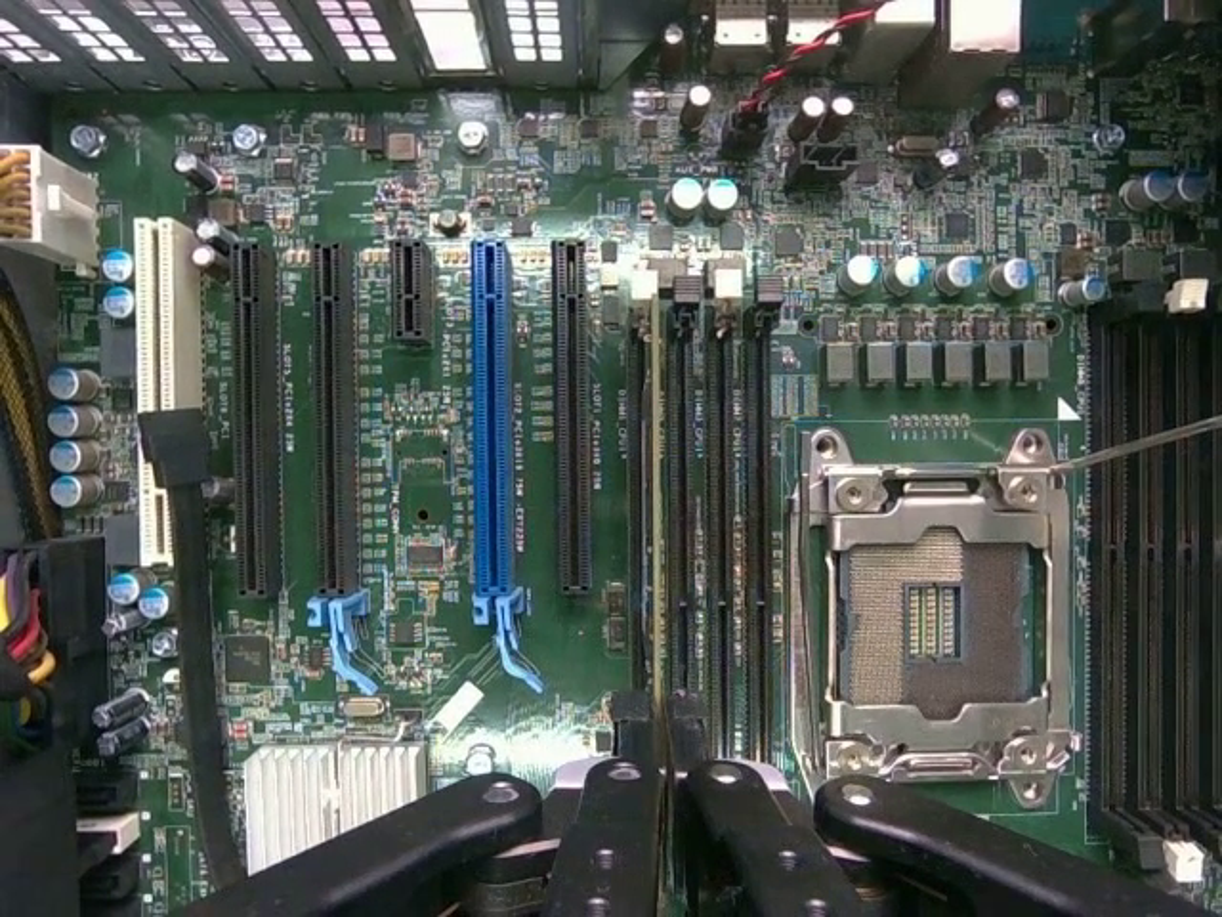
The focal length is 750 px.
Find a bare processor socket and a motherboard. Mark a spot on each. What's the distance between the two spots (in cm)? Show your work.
Bare processor socket: at (934, 610), depth ≈ 20.0 cm
Motherboard: at (430, 480), depth ≈ 20.0 cm
Gap across the image ≈ 13.9 cm
Depth gap = 20.0 − 20.0 = 0.0 cm
Straight-line distance = √(gap across the image² + depth gap²) = √(13.9² + 0.0²) = 13.9 cm
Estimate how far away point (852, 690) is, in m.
0.199
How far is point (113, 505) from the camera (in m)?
0.198
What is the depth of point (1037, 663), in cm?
20.2
